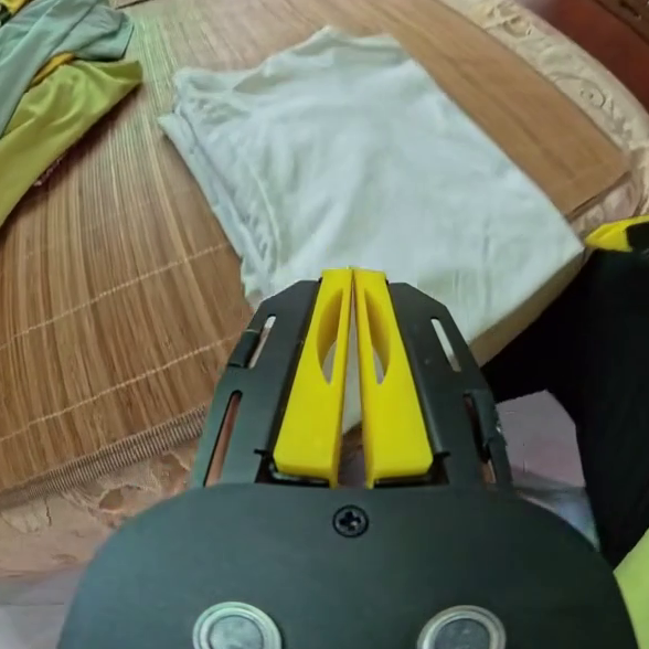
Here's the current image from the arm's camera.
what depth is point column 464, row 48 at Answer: Somewhere near 553 millimetres.
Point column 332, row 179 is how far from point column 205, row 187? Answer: Close to 136 millimetres.
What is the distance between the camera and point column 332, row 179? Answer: Roughly 306 millimetres from the viewpoint.
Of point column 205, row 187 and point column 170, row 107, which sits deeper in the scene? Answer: Point column 170, row 107 is farther.
